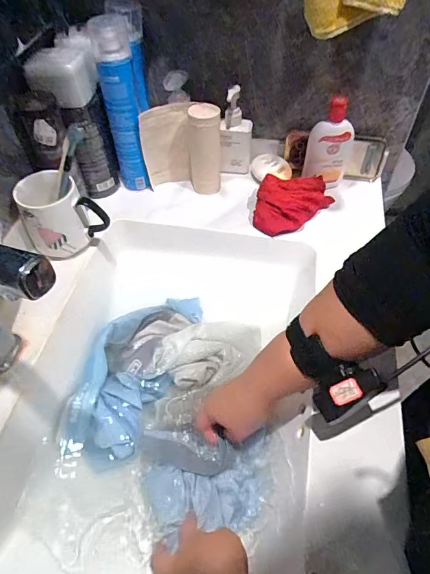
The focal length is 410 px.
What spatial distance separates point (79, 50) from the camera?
56.1 centimetres

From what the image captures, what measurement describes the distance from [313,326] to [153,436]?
27.0 centimetres

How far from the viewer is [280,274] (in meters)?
0.700

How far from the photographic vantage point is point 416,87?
614mm

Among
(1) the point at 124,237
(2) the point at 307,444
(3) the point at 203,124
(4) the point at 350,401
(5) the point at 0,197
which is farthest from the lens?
(1) the point at 124,237

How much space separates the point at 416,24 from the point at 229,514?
67.1 cm

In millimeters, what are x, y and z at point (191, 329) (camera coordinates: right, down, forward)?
(-36, 64, 616)

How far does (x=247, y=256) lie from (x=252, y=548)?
0.423 metres

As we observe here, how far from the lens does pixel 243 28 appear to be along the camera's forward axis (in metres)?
0.608

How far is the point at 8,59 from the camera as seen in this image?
1.566 feet

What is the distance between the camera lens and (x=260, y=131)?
0.708 meters

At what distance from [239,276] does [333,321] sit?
33.7cm

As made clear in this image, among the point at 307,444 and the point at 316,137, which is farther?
the point at 316,137

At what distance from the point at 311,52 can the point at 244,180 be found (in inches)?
8.76

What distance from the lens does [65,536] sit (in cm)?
46.4

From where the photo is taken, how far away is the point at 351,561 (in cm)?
37.6

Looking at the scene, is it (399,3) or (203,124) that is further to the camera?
(203,124)

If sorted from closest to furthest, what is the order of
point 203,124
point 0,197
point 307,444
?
point 307,444 < point 0,197 < point 203,124

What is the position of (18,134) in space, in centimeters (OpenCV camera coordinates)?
(-26.5, -20.6, 54.8)

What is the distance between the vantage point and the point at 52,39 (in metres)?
0.569

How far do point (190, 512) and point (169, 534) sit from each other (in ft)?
0.104

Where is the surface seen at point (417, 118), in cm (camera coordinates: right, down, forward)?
(32.4, -26.9, 65.0)

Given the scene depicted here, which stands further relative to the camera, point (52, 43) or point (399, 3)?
point (52, 43)
